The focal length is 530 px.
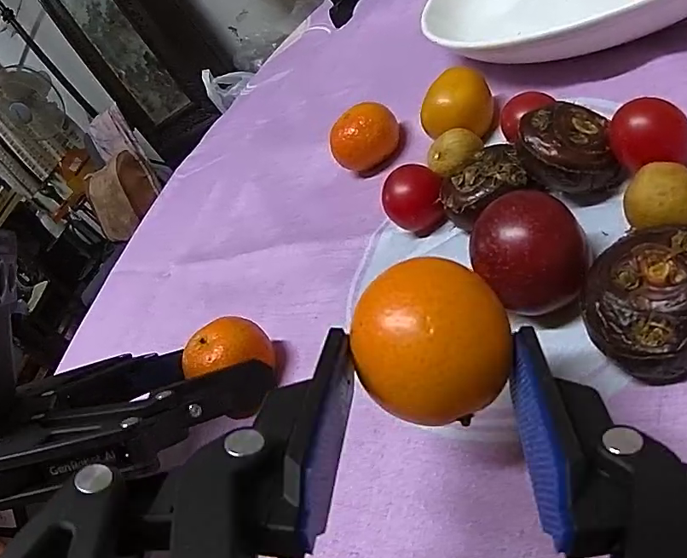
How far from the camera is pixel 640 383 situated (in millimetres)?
127

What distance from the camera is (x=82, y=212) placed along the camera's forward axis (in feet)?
10.124

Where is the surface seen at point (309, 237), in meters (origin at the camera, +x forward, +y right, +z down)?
(0.307, -0.020, -0.024)

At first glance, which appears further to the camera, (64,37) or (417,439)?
(64,37)

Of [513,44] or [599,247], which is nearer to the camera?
[599,247]

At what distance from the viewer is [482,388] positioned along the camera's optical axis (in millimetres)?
107

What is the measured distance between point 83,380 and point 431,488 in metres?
0.178

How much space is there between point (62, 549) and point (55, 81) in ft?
8.266

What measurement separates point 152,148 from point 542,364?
2161mm

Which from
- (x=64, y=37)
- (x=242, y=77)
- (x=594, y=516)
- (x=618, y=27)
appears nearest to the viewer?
(x=594, y=516)

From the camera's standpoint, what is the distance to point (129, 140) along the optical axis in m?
1.929

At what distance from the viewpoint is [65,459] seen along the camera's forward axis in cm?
15.4

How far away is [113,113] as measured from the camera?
6.238 feet

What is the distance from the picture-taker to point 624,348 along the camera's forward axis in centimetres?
11.9

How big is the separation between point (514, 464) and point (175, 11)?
1756mm

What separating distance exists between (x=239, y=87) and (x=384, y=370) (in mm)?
1352

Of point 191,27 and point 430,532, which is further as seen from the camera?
point 191,27

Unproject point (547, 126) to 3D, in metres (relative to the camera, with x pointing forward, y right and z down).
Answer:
(0.175, 0.074, -0.055)

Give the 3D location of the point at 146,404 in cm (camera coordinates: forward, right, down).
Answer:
(18.4, -7.5, 4.8)

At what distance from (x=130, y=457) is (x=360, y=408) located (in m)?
0.087

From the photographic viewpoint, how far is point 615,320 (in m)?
0.121

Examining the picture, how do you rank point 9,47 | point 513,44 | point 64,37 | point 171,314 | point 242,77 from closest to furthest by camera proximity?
point 513,44 < point 171,314 < point 242,77 < point 64,37 < point 9,47

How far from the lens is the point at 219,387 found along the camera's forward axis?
0.205 m
